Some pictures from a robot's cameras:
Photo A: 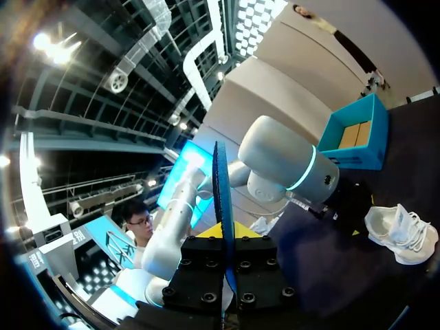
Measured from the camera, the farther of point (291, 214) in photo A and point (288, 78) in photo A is point (288, 78) in photo A.
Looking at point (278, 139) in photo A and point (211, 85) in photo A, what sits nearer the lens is point (278, 139) in photo A.
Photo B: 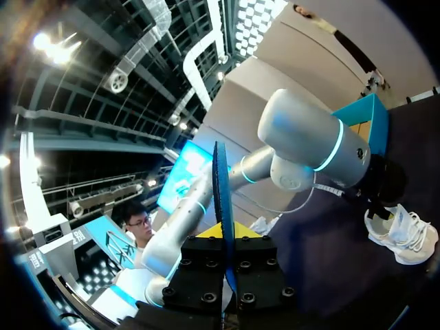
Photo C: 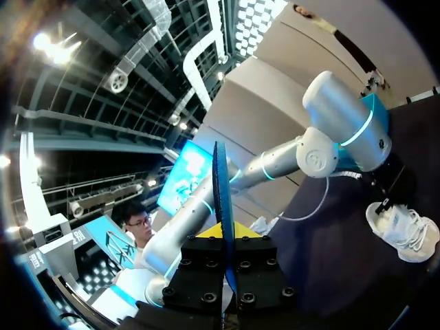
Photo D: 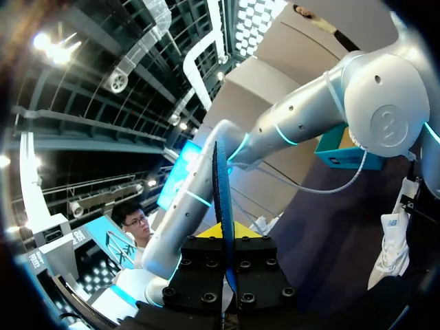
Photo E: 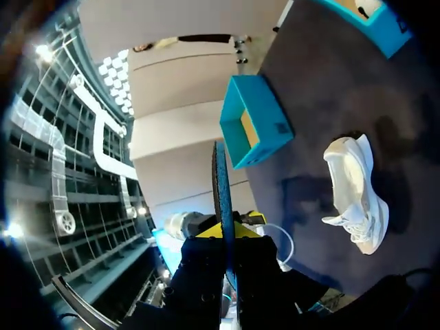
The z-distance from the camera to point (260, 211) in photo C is 2.11 m.
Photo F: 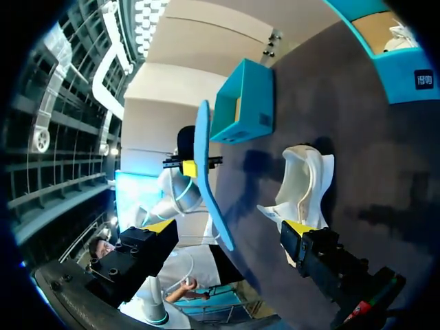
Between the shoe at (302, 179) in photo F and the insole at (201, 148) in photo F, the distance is 0.25 m.
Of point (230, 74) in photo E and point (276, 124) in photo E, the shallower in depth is point (276, 124) in photo E.
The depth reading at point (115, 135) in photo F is 5.26 m.
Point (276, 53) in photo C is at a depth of 1.57 m.
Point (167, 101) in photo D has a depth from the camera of 7.41 m.
